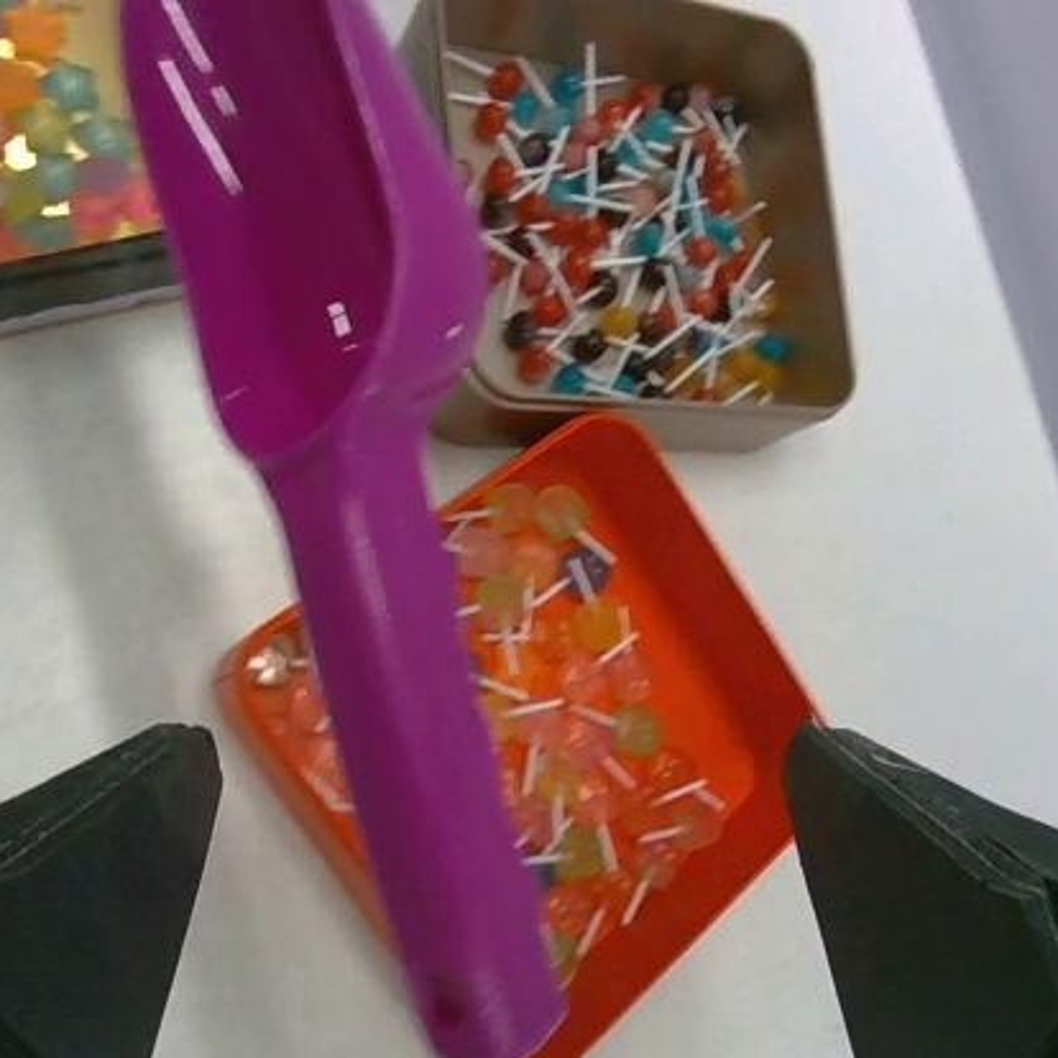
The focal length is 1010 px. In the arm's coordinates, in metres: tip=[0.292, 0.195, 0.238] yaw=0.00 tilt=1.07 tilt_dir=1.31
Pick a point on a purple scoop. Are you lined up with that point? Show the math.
Purple scoop: at (318, 223)
Going straight down, the gripper lands at: (435, 738)
Error right in the picture ≈ -0.021 m
Error up in the picture ≈ 0.092 m
Picture right, in the arm's axes = (cos(yaw), sin(yaw)) = (cos(0.00), sin(0.00)) = (1.000, 0.000)
Picture up, in the arm's axes = (-sin(yaw), cos(yaw)) = (0.000, 1.000)
Move = error right × picture right + error up × picture up = -0.021 × (1.000, 0.000) + 0.092 × (0.000, 1.000) = (-0.021, 0.092) m
Goal = tip + move = (0.292, 0.195) + (-0.021, 0.092) = (0.271, 0.287) m
Distance to move = √((-0.021)² + 0.092²) = 0.094 m
Lined up (within 0.02 m)? 0.094 ≥ 0.02, so no
